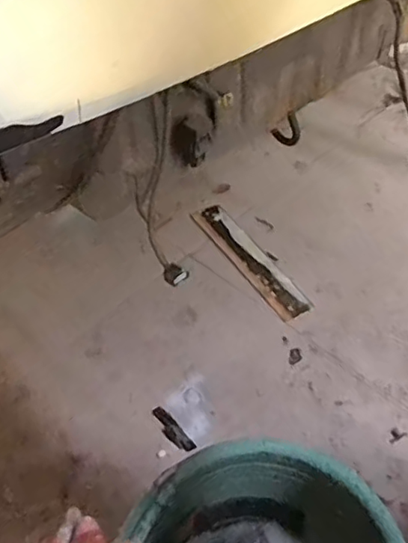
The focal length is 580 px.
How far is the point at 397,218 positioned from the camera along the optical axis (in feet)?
3.94

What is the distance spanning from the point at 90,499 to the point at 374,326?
543 millimetres

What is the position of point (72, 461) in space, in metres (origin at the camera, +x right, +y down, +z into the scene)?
(-0.192, 0.276, 0.862)

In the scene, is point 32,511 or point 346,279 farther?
point 346,279

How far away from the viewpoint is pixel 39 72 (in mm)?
334

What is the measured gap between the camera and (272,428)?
917 millimetres

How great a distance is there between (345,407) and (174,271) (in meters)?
0.40

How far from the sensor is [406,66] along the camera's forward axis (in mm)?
1577

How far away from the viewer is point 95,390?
937 mm

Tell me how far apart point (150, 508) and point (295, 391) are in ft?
1.33

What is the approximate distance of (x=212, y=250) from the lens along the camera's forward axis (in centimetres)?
114.3

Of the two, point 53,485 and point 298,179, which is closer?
point 53,485

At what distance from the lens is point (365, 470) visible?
0.86m

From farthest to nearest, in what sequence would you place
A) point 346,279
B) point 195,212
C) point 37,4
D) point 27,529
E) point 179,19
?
point 195,212, point 346,279, point 27,529, point 179,19, point 37,4

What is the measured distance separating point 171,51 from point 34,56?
101mm

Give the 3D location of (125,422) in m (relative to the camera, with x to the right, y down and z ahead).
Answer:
(-0.121, 0.230, 0.904)

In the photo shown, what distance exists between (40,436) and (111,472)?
12.8cm

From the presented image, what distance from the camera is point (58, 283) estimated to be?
42.68 inches

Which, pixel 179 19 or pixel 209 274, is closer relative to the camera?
pixel 179 19

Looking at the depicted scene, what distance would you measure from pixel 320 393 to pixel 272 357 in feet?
0.32

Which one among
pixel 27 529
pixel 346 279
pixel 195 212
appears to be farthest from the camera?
pixel 195 212

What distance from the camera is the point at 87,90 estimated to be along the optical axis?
0.36 m

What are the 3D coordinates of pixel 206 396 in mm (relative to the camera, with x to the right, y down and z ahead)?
(2, 196, 942)
